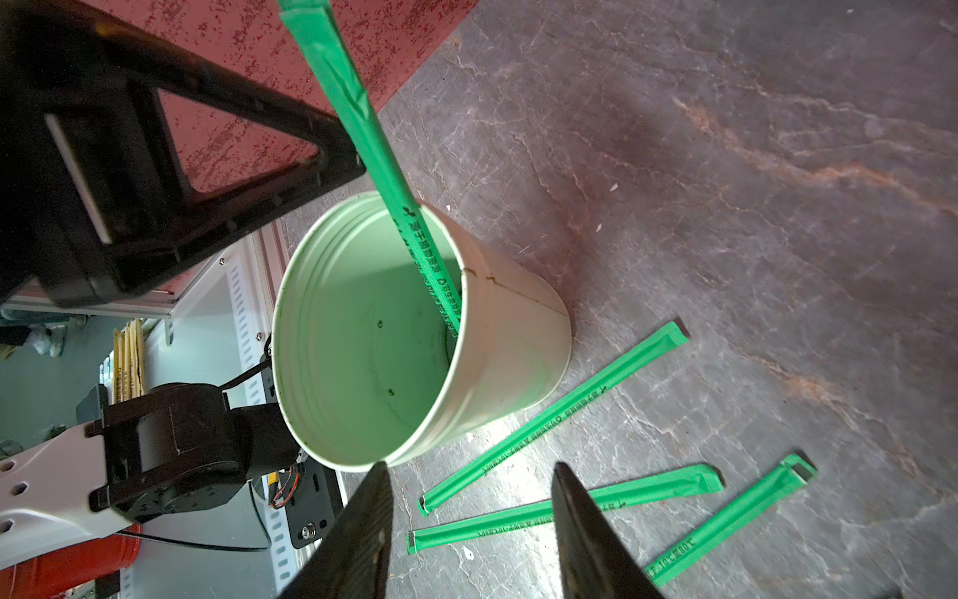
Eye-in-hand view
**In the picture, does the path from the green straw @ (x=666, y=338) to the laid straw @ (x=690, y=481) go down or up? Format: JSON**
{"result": "down"}

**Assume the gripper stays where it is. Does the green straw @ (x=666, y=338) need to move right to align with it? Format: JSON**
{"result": false}

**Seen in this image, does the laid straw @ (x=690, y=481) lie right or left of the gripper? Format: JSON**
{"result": "right"}

